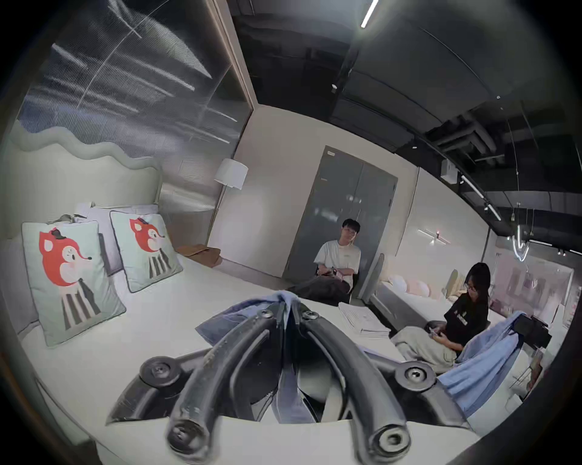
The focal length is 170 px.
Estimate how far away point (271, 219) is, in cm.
267.7
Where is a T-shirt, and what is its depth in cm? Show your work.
Location: (336, 255)
Edge pixels: (335, 268), (340, 245)
Size in pixels = sqrt((340 - 335)^2 + (268 - 245)^2) = 24 px
Real size: about 24.7 cm
Depth = focal length * real size / size in pixels = 170 * 24.7 / 24 = 175.0 cm
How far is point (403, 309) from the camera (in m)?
1.775
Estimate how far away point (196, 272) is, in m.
1.015
